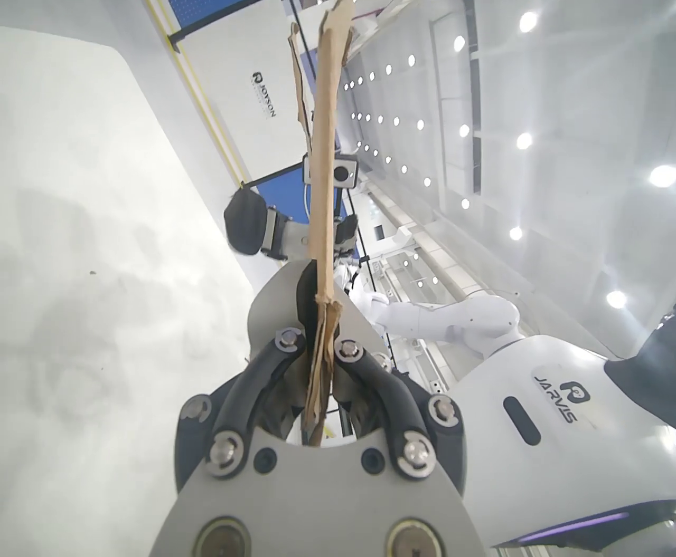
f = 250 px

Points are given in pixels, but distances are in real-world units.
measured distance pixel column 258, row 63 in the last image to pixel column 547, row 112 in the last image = 3.37 m
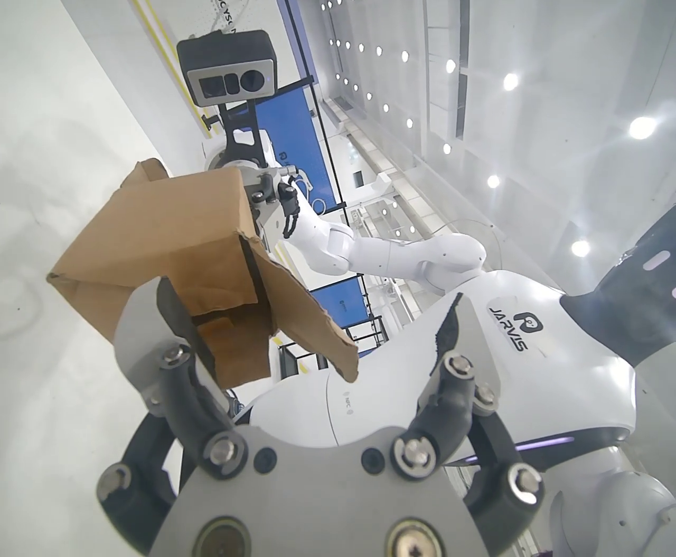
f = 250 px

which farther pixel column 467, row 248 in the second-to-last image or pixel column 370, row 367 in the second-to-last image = Pixel column 467, row 248 in the second-to-last image
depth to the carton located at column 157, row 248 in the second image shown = 0.10 m
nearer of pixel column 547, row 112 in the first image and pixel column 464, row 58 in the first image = Pixel column 547, row 112 in the first image
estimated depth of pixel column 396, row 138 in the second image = 5.89 m
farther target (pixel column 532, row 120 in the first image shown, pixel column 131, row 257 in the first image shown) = Pixel column 532, row 120 in the first image shown
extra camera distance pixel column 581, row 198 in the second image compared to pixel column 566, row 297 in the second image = 2.56 m
